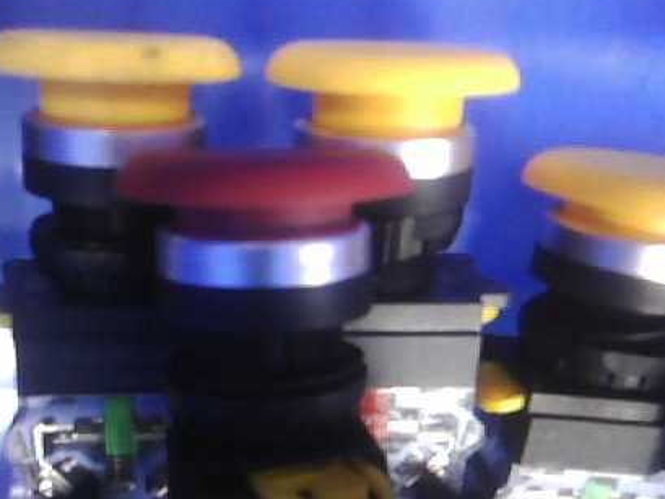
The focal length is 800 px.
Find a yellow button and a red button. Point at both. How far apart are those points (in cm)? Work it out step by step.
Yellow button: pixel (386, 90), depth ~ 10.9 cm
Red button: pixel (226, 192), depth ~ 9.2 cm
Gap across the image ~ 2.7 cm
Depth gap = 10.9 - 9.2 = 1.7 cm
Total distance = sqrt(gap across the image**2 + depth gap**2) = sqrt(2.7**2 + 1.7**2) = 3.2 cm
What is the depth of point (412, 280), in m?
0.118
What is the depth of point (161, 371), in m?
0.112
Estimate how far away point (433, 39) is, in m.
0.140
